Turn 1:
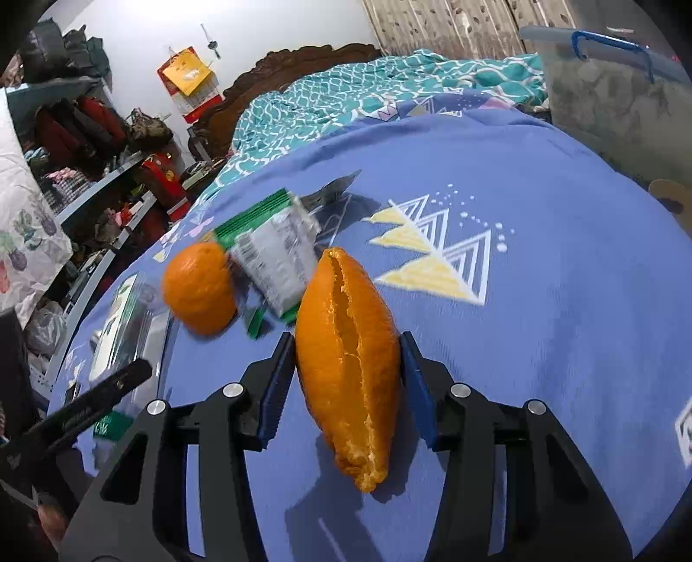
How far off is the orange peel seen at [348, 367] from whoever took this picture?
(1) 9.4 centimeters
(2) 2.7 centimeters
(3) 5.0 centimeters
(1) 9.4 centimeters
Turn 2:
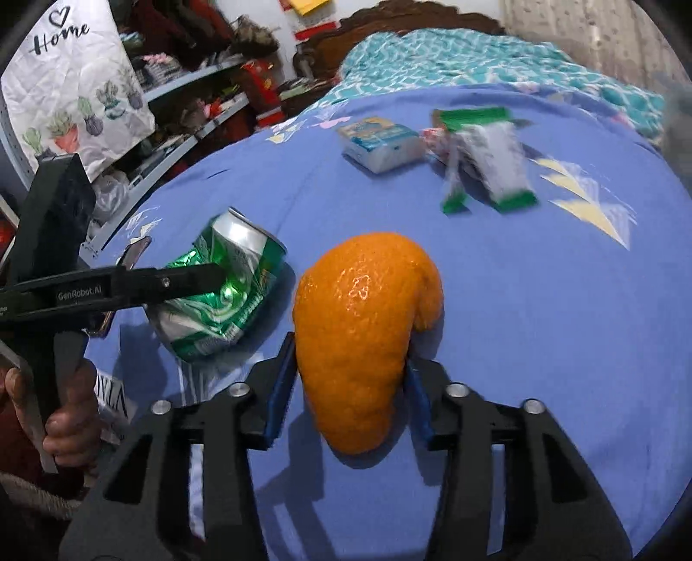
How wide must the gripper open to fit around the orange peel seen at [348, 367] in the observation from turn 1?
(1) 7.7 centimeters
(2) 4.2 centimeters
(2) 4.2 centimeters
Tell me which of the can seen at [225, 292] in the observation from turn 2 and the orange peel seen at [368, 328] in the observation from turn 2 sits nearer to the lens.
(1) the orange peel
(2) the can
(1) the orange peel
